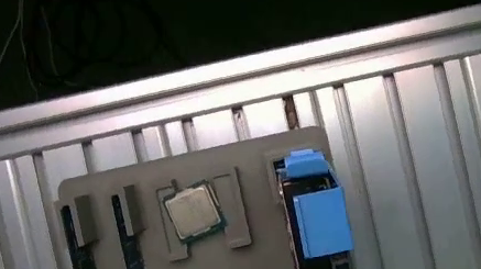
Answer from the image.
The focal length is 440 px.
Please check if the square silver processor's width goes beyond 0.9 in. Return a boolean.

true

